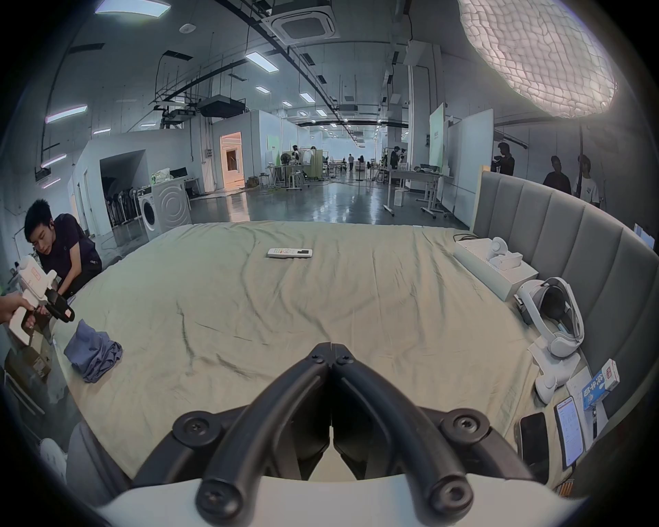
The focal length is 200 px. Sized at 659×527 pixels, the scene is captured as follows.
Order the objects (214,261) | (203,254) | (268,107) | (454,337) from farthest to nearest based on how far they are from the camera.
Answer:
(268,107)
(203,254)
(214,261)
(454,337)

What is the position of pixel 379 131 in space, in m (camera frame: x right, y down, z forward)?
(1.728, -4.566, 5.632)

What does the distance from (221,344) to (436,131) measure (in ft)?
15.019

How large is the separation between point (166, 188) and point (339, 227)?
2558 mm

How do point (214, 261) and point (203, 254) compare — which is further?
point (203, 254)

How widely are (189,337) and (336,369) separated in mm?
419

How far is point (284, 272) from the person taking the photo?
22.58 inches

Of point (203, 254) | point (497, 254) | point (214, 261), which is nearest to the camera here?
point (497, 254)

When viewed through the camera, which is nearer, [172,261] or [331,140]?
[172,261]

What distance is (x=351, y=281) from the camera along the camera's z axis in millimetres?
534

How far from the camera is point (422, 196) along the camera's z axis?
15.300 ft

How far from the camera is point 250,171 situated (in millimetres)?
6257

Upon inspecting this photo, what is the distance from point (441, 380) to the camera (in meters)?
0.263

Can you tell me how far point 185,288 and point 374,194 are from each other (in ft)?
15.680

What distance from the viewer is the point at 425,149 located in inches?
179.51

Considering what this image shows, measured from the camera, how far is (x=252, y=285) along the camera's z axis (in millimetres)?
513

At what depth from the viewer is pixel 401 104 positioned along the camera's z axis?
511.7 centimetres

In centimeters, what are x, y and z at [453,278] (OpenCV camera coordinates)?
(38.5, 4.4, 52.6)

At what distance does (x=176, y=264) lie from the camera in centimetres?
63.1

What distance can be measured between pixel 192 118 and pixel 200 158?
1.749 metres

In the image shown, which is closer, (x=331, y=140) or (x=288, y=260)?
(x=288, y=260)

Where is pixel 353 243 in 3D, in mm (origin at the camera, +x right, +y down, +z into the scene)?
(94, -82, 769)

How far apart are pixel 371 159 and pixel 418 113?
229.7cm
